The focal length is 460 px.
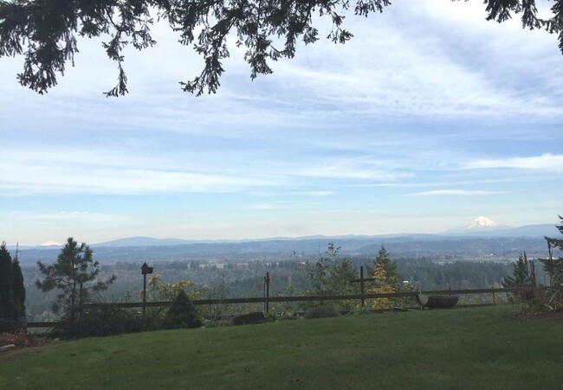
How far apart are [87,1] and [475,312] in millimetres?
11766

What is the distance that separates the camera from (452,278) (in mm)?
62031

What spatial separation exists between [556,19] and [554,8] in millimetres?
669

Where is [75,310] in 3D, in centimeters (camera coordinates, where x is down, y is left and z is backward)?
(329, 588, -1328)

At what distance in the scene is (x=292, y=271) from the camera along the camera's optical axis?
77.6 feet

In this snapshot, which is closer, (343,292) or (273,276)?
(343,292)

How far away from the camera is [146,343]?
10477 millimetres

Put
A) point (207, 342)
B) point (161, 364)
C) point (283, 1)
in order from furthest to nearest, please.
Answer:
point (207, 342) → point (161, 364) → point (283, 1)

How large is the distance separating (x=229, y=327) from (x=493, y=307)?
8020 mm

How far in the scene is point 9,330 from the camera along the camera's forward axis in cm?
1316

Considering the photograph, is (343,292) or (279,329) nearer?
(279,329)

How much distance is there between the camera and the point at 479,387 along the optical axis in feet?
18.2

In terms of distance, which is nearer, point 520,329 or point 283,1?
point 283,1

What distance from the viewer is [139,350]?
972 cm

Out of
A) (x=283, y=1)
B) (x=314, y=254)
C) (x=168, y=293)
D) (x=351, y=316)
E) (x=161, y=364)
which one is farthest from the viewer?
(x=314, y=254)

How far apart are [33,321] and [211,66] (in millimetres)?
11305

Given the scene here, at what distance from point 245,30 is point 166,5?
1.37 m

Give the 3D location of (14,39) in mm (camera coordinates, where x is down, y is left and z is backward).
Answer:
(-1978, 3391, -5898)

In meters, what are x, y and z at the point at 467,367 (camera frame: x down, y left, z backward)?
(2.43, -2.62, -6.56)

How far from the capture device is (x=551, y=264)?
13797 mm

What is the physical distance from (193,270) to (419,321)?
46.8m

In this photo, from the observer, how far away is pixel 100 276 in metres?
17.3

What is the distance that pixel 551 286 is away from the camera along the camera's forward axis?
1138 cm
